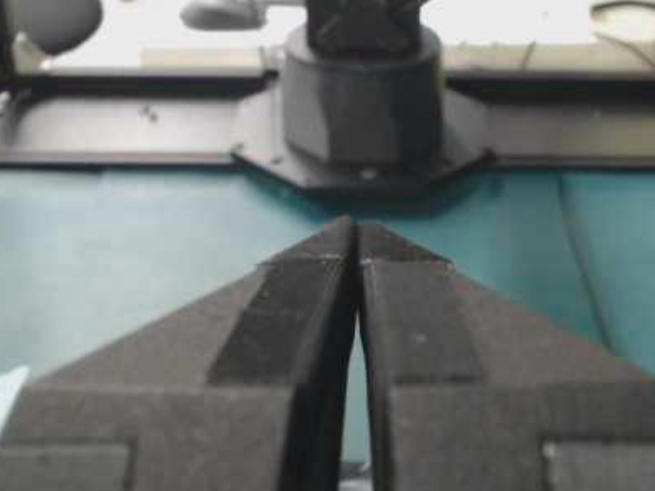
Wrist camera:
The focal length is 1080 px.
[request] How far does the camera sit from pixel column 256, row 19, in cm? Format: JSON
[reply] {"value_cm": 112.0}
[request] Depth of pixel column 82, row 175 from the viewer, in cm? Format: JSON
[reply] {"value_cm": 81.0}
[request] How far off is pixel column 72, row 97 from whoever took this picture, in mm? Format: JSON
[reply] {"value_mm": 926}
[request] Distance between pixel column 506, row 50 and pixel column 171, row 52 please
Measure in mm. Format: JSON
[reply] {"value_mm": 329}
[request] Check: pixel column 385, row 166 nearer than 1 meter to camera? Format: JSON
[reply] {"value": true}
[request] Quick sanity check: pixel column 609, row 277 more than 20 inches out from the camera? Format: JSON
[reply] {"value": true}
